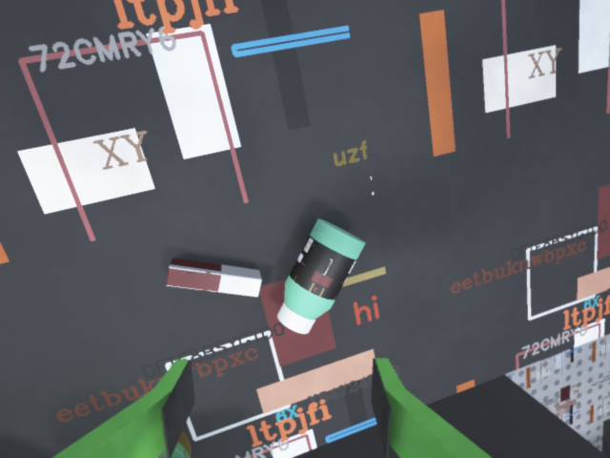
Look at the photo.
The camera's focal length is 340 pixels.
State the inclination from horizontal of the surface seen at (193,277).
0 deg
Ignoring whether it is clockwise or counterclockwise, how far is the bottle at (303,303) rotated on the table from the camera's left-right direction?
62 deg
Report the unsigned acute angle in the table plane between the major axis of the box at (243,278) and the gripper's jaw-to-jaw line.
14 deg
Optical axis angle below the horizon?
71 deg
